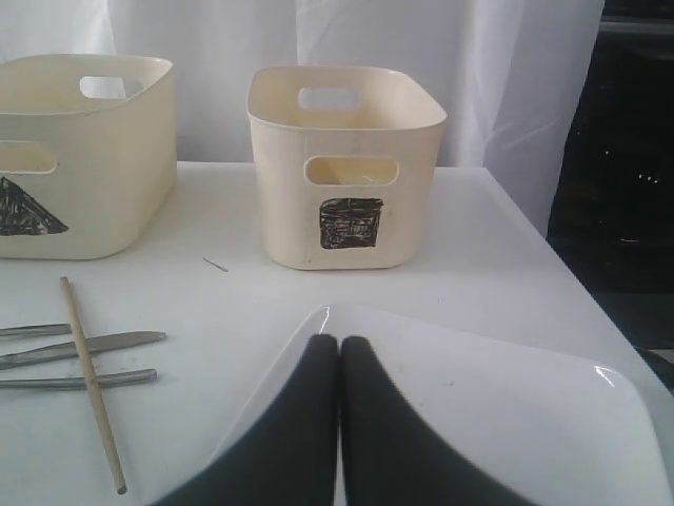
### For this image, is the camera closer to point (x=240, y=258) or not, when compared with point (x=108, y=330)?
No.

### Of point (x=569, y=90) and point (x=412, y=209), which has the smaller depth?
Point (x=412, y=209).

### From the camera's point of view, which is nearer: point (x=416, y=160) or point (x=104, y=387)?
Point (x=104, y=387).

